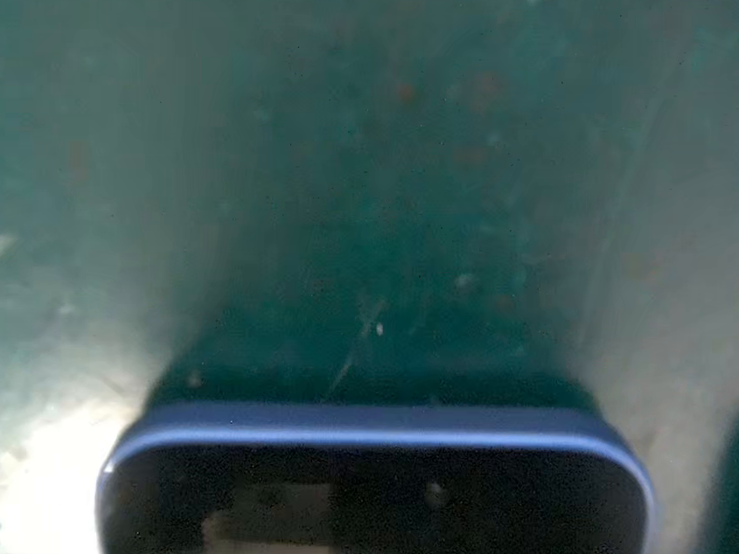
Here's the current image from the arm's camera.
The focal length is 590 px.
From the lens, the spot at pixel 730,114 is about 7.0 cm away.
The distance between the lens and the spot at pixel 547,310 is 7.7 cm.
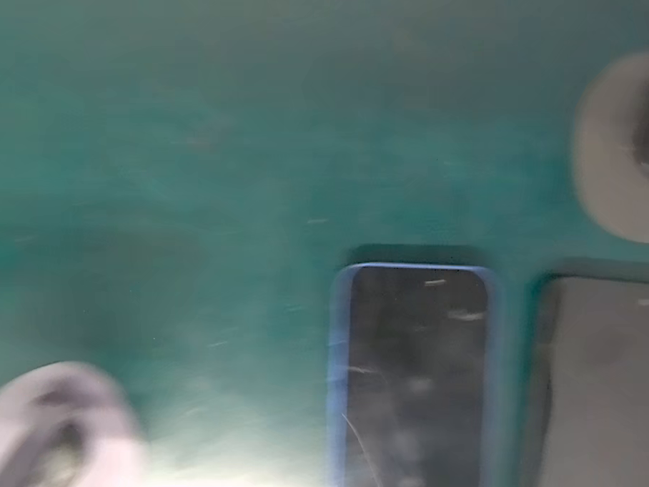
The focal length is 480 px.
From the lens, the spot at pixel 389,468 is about 23.9 cm away.
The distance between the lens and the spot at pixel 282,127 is 23.8 cm.
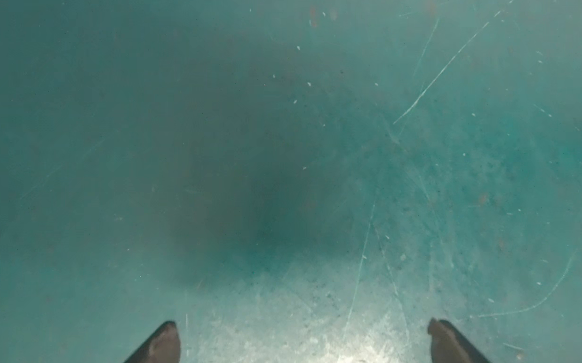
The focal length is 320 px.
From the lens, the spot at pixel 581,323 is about 15.7 cm away.
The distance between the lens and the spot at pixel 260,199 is 15.2 cm.
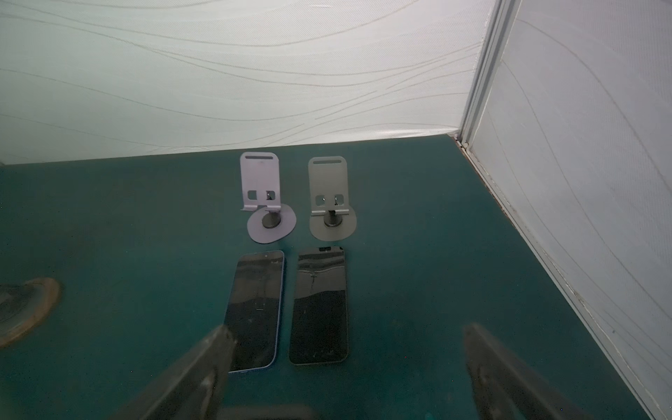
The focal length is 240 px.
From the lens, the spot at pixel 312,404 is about 24.6 cm away.
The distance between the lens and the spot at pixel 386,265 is 35.3 cm.
